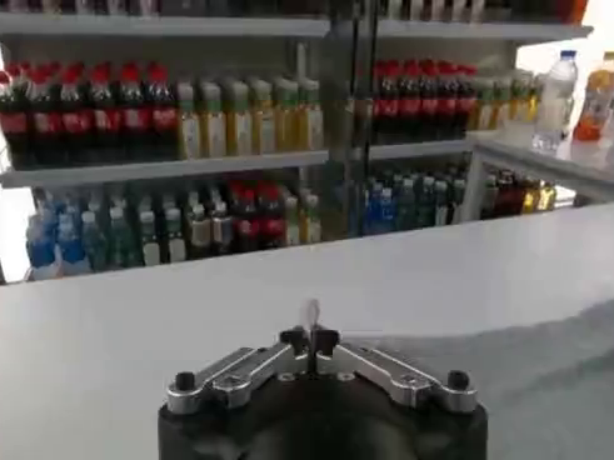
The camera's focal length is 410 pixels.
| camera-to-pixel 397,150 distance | 1.34m |
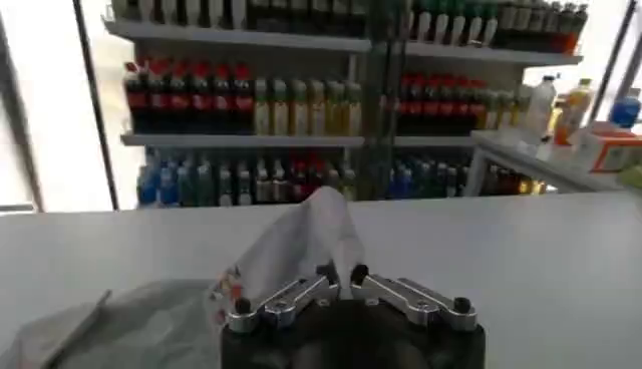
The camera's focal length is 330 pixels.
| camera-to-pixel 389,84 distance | 1.15m |
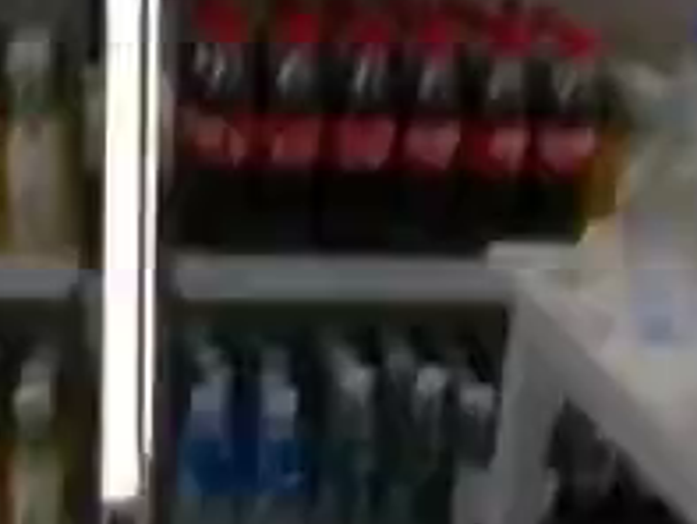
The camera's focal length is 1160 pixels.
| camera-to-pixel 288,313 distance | 1.16m |
